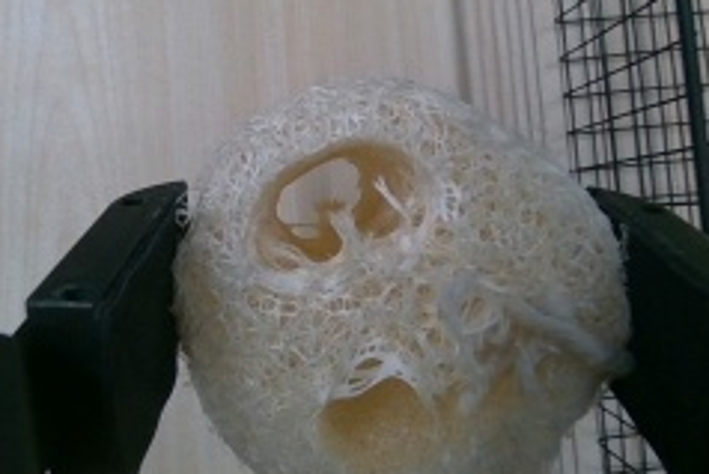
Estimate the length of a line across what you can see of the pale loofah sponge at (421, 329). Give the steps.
True size: about 5.6 cm
Edges: (207, 178), (564, 431)
Size in the image = sqrt((564 - 207)^2 + (431 - 178)^2) = 438 px
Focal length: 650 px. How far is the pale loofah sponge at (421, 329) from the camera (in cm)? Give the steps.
Depth = focal length * true size / size in the image = 650 * 5.6 / 438 = 8.3 cm
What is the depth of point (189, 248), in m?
0.09
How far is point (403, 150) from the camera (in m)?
0.08
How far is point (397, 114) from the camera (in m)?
0.08
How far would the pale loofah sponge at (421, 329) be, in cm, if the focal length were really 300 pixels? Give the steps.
Depth = focal length * true size / size in the image = 300 * 5.6 / 438 = 3.8 cm
